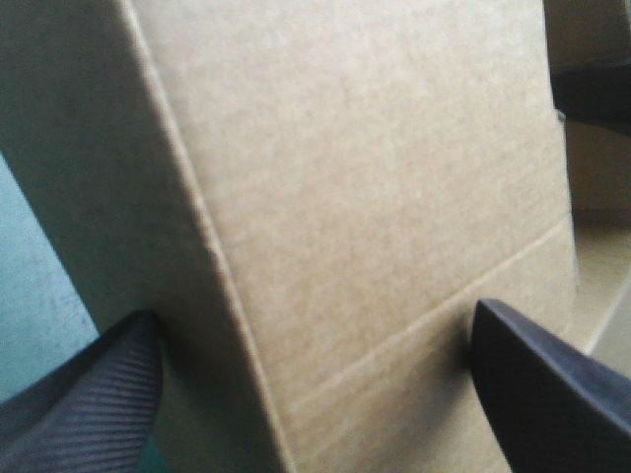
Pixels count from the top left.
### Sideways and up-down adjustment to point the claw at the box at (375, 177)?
right 12 millimetres; up 42 millimetres

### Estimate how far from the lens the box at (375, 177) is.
104 millimetres

